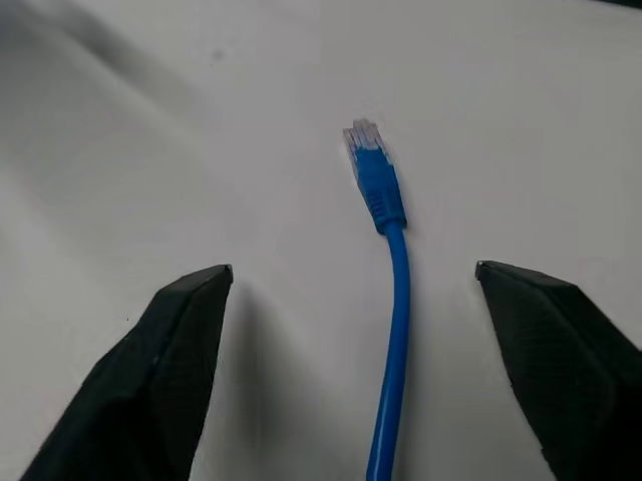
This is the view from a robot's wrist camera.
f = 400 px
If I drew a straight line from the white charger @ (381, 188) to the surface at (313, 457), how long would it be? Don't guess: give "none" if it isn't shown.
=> none
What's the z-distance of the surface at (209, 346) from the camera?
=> approx. 81 millimeters
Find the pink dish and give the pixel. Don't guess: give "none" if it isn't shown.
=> none
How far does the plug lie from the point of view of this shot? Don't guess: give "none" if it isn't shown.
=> approx. 127 millimeters
